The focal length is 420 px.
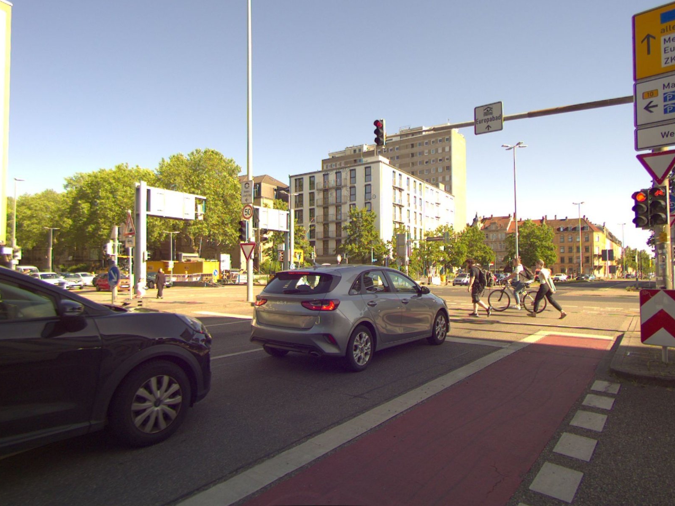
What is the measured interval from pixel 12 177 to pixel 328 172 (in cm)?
4695

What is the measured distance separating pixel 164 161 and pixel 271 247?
23624mm

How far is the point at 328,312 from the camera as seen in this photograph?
214 inches

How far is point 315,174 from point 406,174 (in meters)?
16.2

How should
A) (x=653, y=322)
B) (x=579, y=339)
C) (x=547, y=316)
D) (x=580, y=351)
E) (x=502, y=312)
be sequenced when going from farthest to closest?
1. (x=502, y=312)
2. (x=547, y=316)
3. (x=579, y=339)
4. (x=580, y=351)
5. (x=653, y=322)

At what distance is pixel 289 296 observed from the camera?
18.5 ft

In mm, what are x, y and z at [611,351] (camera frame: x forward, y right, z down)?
(6551, 4206, 1462)

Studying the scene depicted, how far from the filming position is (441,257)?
76.2 m

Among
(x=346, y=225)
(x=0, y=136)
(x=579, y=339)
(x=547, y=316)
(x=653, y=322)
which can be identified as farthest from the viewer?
(x=346, y=225)

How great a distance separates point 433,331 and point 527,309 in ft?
20.4

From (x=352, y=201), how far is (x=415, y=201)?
1577 centimetres

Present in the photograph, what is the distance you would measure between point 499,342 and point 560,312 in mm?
5471

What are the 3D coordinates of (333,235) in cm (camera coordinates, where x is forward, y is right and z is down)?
(7003, -70, -282)

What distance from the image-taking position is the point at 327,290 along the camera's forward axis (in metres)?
5.56

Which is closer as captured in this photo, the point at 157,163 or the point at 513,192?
the point at 513,192

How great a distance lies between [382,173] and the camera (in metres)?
66.9

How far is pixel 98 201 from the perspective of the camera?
72236mm

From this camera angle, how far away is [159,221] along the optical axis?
204 ft

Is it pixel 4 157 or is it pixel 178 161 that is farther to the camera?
pixel 178 161

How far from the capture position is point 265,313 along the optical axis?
5.66m

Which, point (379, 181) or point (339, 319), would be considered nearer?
point (339, 319)

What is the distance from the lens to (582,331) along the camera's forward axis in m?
9.33

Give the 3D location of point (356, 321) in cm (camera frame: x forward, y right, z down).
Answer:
(610, 28, 97)
